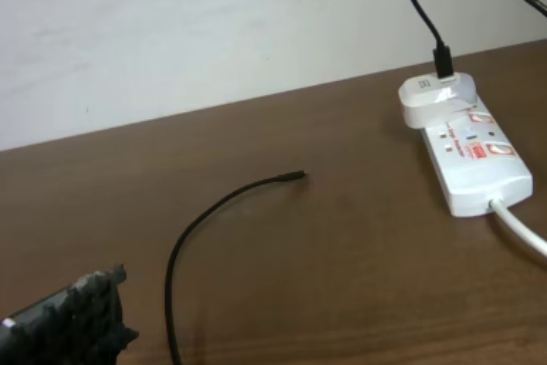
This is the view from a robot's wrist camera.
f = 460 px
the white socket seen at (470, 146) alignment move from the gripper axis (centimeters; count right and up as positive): 10.2, -9.8
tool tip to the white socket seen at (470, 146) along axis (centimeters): 26.7
